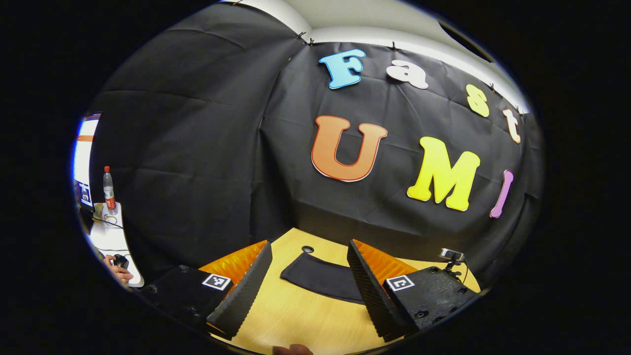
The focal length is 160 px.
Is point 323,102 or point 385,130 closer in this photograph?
point 385,130

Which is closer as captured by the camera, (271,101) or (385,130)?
(385,130)

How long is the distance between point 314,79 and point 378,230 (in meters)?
0.90

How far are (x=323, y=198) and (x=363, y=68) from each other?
0.78 metres

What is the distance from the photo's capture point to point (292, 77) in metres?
0.68

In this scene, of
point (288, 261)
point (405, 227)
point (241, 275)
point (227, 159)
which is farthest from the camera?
point (227, 159)

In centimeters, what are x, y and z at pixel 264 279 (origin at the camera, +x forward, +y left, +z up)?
(34.7, 14.2, -32.2)

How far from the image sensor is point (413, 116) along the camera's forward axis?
521 millimetres

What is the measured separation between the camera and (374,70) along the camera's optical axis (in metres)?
0.58

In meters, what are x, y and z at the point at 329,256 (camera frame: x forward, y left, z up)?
(0.549, -0.057, -0.337)

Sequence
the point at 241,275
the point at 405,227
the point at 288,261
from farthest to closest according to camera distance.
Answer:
the point at 405,227 → the point at 288,261 → the point at 241,275

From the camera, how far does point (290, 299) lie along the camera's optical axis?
29.4 cm

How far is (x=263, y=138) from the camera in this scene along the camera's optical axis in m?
0.71

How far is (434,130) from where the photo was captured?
1.595ft

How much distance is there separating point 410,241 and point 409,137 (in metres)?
0.49

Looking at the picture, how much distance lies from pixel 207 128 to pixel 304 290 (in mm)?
744

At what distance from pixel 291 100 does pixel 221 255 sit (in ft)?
3.17

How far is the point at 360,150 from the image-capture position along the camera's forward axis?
606 millimetres

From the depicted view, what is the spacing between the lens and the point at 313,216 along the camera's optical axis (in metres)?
0.68

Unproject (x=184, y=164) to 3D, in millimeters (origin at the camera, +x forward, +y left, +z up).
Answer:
(470, 521, 71)

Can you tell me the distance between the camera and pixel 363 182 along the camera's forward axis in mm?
601

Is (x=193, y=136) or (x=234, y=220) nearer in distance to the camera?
(x=193, y=136)

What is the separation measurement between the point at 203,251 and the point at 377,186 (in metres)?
0.87
